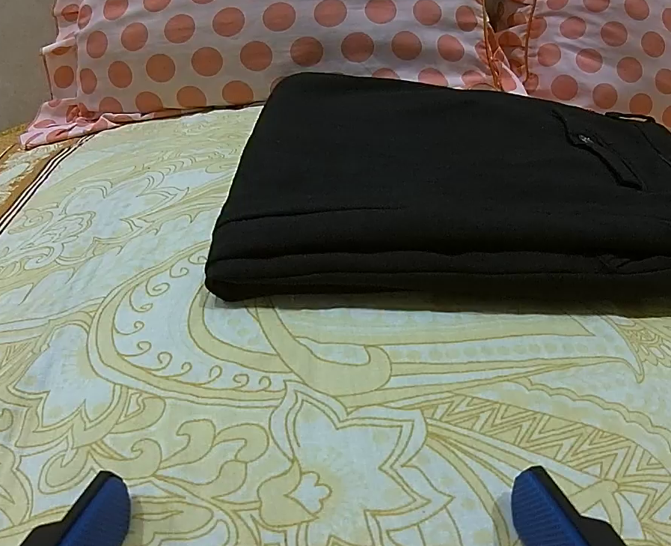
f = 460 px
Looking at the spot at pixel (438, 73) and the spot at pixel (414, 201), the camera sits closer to the spot at pixel (414, 201).
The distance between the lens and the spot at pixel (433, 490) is 11.2 cm.
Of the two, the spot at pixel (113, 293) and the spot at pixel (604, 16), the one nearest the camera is the spot at pixel (113, 293).
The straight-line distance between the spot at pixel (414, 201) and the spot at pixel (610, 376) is 10.4 cm.
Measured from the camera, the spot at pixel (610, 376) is 14.4 cm away.
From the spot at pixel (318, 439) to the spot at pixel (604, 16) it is 48.5 cm.
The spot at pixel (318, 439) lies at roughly 12.6 cm from the camera.
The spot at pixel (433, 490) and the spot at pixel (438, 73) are 38.2 cm apart.
